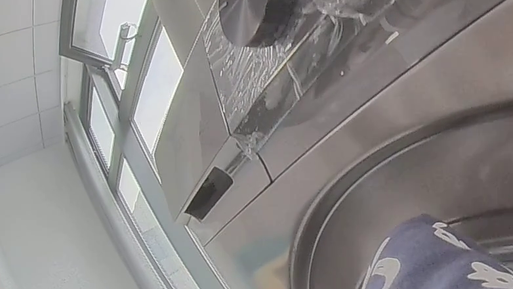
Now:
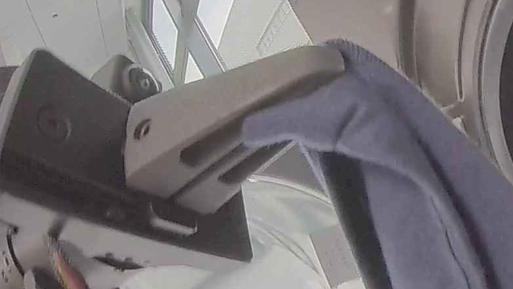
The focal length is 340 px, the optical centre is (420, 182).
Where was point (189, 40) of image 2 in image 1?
[124, 145]
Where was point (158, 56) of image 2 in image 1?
[94, 155]
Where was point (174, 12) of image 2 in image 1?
[111, 115]
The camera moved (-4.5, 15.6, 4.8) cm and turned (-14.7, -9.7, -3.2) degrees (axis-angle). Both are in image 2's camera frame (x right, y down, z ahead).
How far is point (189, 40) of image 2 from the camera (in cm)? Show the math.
In image 1: (124, 145)
Lens distortion: too large to triangulate
Depth by eye ≈ 221.5 cm
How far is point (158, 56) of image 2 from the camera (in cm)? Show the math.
In image 1: (94, 155)
Lens distortion: too large to triangulate
Depth by eye ≈ 287.9 cm
